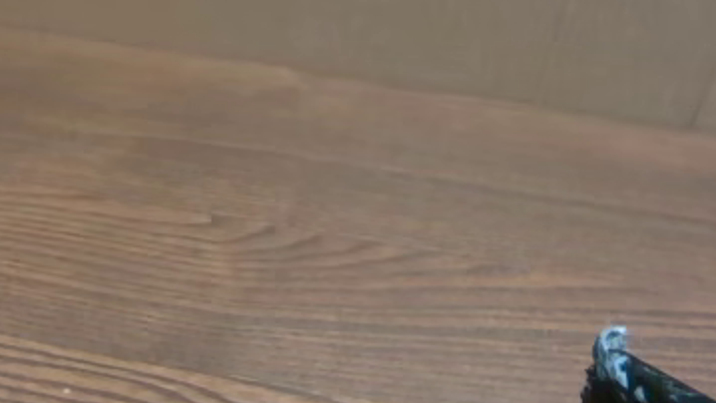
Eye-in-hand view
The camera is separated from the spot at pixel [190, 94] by 53.7 cm.
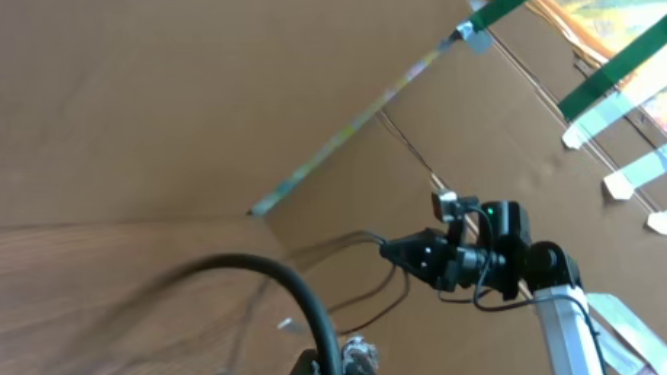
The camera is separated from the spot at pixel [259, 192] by 121.4 cm.
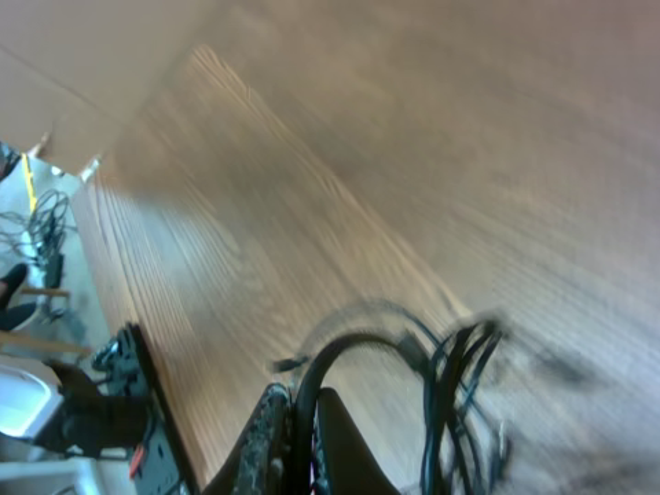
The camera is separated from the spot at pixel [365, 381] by 45.8 cm.
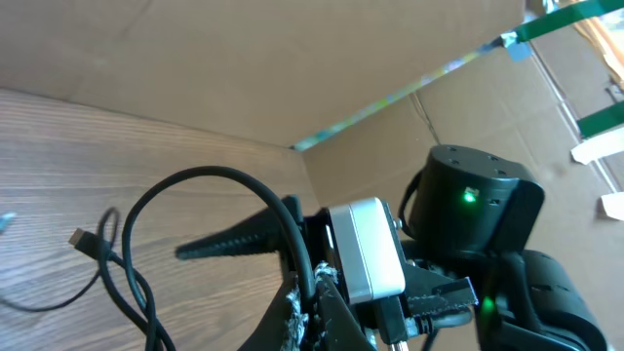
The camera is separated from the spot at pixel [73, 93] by 52.6 cm.
